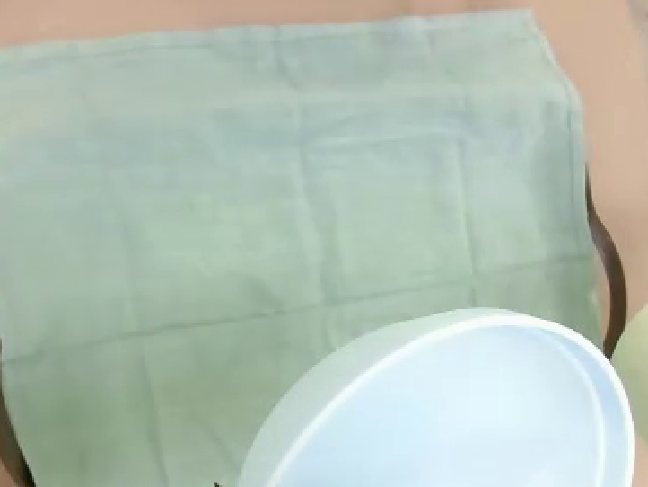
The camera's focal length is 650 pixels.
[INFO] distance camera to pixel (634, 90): 500 millimeters
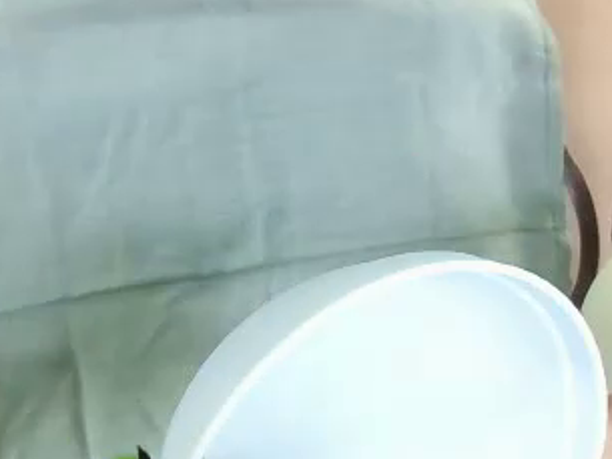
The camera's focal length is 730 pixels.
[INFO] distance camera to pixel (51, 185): 347 millimeters
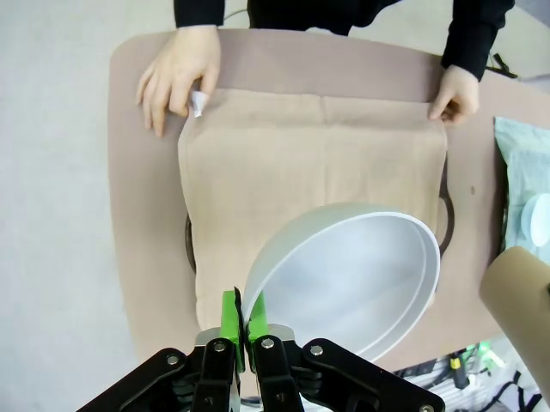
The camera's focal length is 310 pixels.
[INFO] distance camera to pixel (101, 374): 1351 millimeters
